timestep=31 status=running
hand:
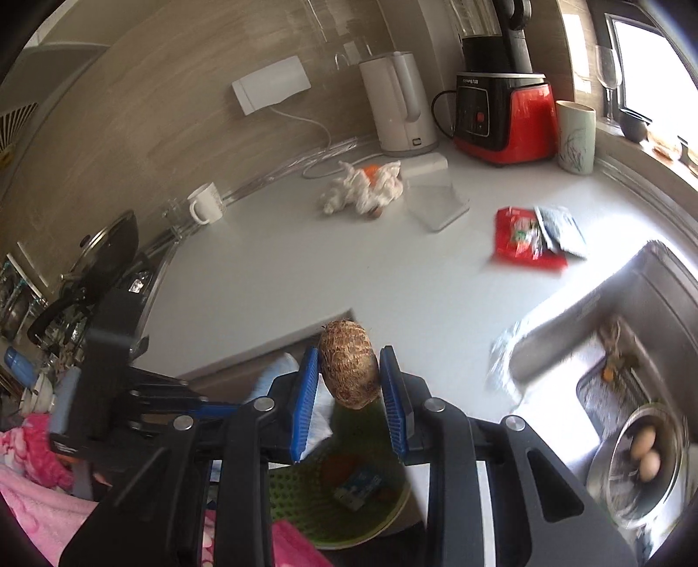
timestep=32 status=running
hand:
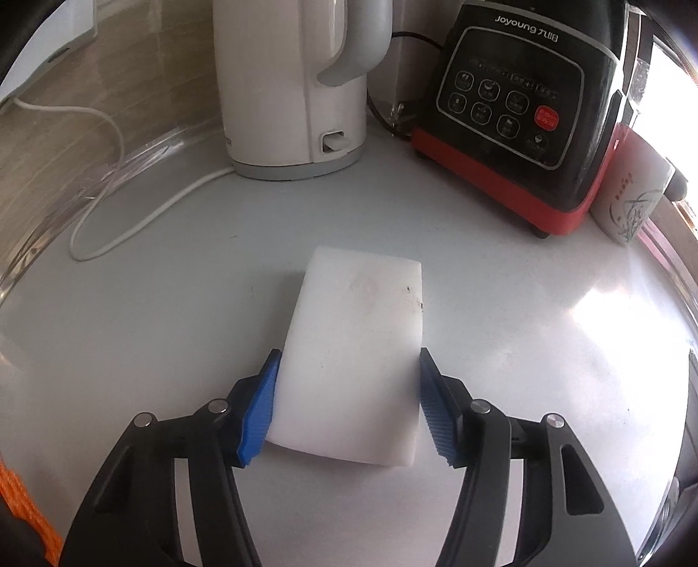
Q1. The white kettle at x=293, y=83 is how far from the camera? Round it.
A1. About 15 cm.

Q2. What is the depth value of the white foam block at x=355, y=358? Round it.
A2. About 11 cm.

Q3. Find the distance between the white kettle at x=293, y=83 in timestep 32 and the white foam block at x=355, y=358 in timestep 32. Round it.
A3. About 19 cm.

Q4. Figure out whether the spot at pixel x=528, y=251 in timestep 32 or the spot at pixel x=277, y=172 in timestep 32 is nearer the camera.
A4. The spot at pixel x=528, y=251 in timestep 32.

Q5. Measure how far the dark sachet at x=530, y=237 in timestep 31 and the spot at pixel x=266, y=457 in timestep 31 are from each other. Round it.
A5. About 35 cm.

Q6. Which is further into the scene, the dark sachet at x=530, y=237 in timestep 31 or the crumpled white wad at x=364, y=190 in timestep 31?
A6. The crumpled white wad.

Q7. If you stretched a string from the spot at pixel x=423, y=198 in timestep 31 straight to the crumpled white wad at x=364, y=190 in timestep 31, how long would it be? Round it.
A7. About 10 cm.

